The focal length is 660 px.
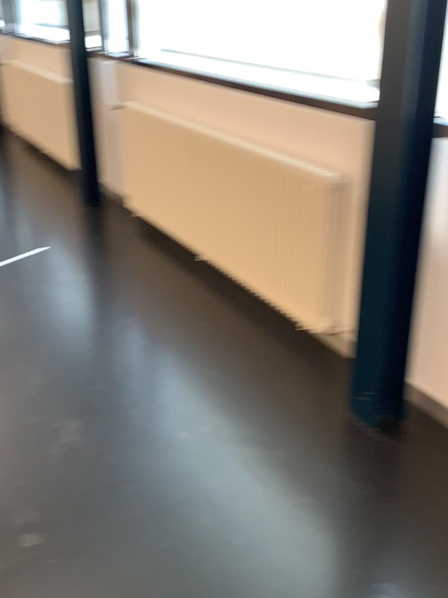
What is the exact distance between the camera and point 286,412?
2669 mm

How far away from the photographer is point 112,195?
4.49 metres

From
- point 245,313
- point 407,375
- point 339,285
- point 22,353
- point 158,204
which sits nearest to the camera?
point 339,285

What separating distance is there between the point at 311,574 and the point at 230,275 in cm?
168

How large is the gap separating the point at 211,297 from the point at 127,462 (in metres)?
1.39

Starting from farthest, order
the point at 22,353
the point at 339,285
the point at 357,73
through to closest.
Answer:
the point at 22,353, the point at 339,285, the point at 357,73

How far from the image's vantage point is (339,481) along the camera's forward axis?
90.9 inches

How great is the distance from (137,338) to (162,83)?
1.54 m

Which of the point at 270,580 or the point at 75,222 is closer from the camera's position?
the point at 270,580

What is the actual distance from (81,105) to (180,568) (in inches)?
141

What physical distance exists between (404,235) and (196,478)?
3.74 ft

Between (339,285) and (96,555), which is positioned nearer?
(96,555)

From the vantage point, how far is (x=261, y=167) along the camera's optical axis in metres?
2.89

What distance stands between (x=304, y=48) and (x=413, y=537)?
159 cm

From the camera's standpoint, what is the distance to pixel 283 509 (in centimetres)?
219

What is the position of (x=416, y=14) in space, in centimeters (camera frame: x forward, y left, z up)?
(202, -61, 89)

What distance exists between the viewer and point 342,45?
6.68ft

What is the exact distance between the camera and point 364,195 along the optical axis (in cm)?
223

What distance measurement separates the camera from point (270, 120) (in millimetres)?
2960

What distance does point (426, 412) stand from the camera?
8.41 ft

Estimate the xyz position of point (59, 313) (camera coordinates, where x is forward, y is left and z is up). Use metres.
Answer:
(3.46, 0.86, -0.07)

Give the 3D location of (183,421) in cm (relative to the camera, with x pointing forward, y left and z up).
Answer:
(262, 16, -48)
